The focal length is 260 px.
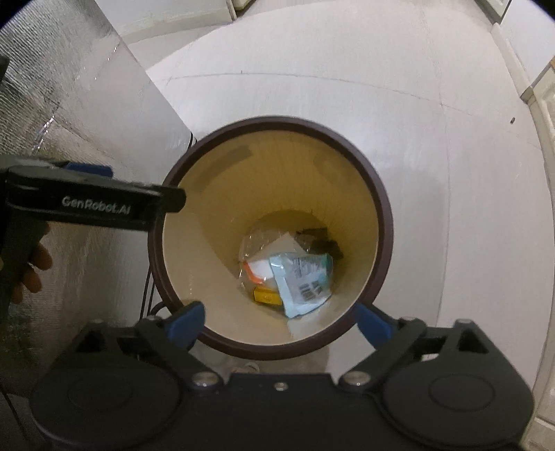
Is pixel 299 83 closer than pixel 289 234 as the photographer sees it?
No

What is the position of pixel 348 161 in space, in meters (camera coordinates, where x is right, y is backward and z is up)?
(0.069, -0.261, 0.084)

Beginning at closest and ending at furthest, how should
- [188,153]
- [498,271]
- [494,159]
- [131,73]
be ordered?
[188,153] → [131,73] → [498,271] → [494,159]

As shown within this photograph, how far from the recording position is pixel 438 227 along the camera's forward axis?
479mm

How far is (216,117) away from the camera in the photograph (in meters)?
0.587

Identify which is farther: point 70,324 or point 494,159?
point 494,159

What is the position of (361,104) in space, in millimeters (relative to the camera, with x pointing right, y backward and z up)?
(190, -549, 331)

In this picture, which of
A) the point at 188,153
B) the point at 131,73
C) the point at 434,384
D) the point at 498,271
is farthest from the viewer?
the point at 498,271

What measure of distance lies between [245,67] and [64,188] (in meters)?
0.699

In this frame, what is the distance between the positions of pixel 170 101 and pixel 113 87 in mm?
404

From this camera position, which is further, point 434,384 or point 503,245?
point 503,245

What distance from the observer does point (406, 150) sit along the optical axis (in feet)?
1.693

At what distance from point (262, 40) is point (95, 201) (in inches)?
31.58

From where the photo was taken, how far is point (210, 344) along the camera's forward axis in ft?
0.749

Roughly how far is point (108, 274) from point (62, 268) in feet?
0.364

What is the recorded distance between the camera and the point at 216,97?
23.68 inches

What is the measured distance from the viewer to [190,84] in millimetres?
626

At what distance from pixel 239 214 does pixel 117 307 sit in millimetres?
295

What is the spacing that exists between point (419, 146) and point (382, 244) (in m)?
0.426

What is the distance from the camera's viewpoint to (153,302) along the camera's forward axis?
51.6 cm

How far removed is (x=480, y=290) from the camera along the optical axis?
17.40 inches

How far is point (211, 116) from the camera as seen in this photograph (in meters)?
0.590

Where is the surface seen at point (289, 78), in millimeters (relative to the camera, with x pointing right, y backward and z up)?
(14, -586, 426)
